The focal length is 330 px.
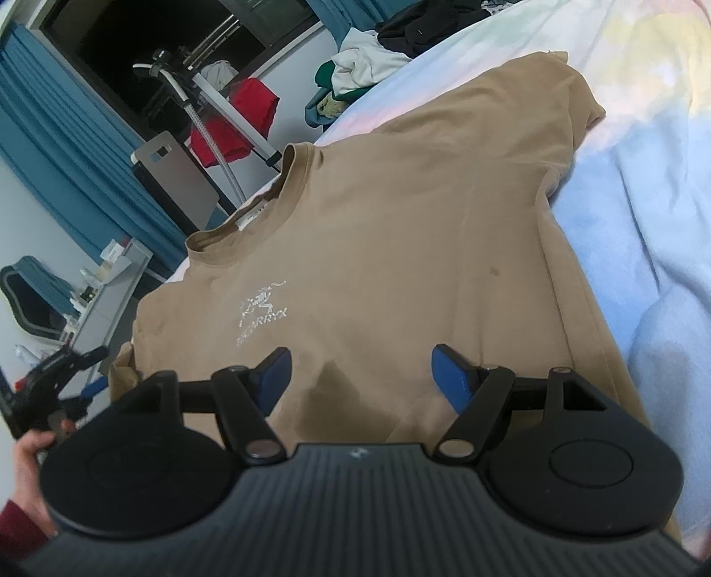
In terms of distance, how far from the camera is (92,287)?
1392 mm

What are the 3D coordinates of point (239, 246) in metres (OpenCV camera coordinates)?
(-0.148, -0.038, 0.381)

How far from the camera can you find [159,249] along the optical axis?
172.0 centimetres

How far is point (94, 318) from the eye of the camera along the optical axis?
1063mm

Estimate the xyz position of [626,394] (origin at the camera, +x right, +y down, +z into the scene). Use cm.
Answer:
(10.1, 4.4, 8.9)

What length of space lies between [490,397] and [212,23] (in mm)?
2067

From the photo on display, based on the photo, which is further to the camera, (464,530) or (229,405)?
(229,405)

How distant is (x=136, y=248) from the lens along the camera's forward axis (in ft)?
5.124

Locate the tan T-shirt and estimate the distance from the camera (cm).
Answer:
(400, 248), 21.0 cm

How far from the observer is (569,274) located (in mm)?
127

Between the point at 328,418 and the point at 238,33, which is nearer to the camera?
the point at 328,418

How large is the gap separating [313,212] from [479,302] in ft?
0.646

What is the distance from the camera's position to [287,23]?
4.254ft

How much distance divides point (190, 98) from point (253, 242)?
2.966 ft

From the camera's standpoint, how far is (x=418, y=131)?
273 millimetres

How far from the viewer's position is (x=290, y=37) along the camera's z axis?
125.1 centimetres

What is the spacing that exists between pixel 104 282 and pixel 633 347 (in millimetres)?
1749

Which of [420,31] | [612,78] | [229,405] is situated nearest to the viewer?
[229,405]
